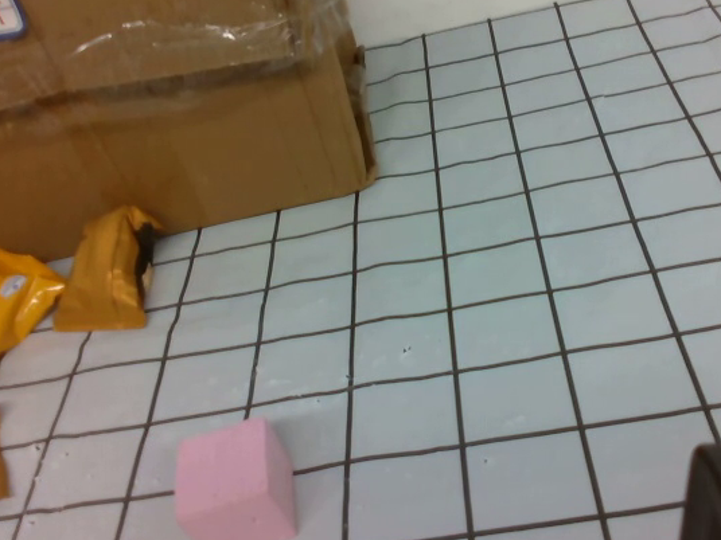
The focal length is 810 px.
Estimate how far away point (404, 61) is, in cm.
62.0
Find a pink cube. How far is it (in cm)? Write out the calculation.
Pixel: (233, 472)
Edge pixels: (174, 508), (292, 472)
Size in the image = √((292 - 174)² + (508 - 472)²) = 123 px
True size ≈ 5.2 cm
Distance from the camera = focal length × true size / size in the image = 810 × 5.2 / 123 = 34.2 cm
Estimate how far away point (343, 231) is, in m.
0.485
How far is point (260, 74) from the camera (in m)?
0.421
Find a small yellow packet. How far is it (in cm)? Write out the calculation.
Pixel: (110, 273)
Edge pixels: (98, 329), (116, 210)
Size in the image = √((116 - 98)² + (329 - 210)²) = 120 px
True size ≈ 6.7 cm
Distance from the camera = focal length × true size / size in the image = 810 × 6.7 / 120 = 45.2 cm
